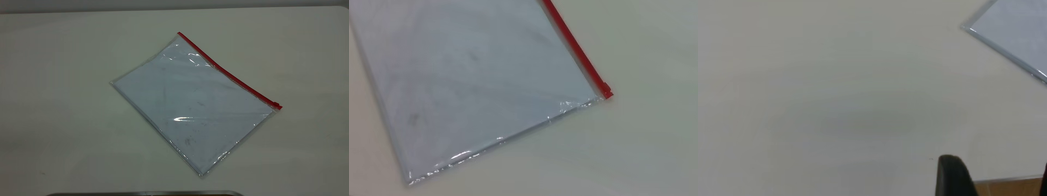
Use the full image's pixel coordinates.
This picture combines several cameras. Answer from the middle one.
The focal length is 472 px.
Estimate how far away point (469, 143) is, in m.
0.503
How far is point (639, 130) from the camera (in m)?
0.513
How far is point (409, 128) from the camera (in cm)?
51.2
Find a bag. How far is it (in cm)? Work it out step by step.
Pixel: (465, 51)
Edges: (371, 83), (552, 3)
Size in pixels = √((552 - 371)² + (83 - 3)²) = 198 px
True size ≈ 23.2 cm
Depth = focal length × true size / size in pixels = 472 × 23.2 / 198 = 55.3 cm
